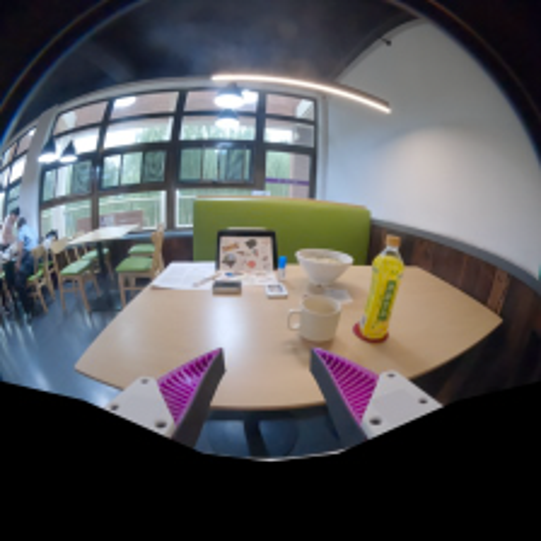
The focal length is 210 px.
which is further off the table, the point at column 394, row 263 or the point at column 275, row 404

The point at column 394, row 263

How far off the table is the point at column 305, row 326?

About 38 mm

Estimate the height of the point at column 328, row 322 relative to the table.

About 55 mm

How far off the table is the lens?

About 267 mm

